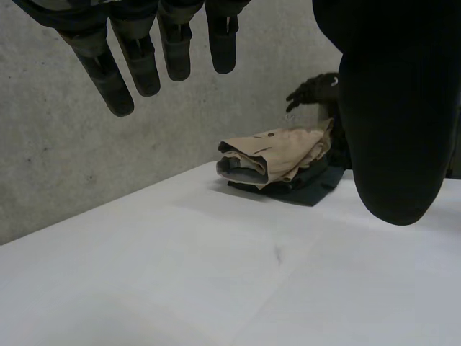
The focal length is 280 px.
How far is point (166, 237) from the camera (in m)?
0.50
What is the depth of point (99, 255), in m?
0.47
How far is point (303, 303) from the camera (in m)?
0.32
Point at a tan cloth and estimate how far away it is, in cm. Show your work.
Position in the image: (263, 158)
Edges: (216, 169), (330, 145)
Span in the image = √((330 − 216)² + (169 − 145)²) = 116 px
True span ≈ 27.2 cm
Distance = focal length × true span ÷ span in the image = 280 × 27.2 ÷ 116 = 65.7 cm
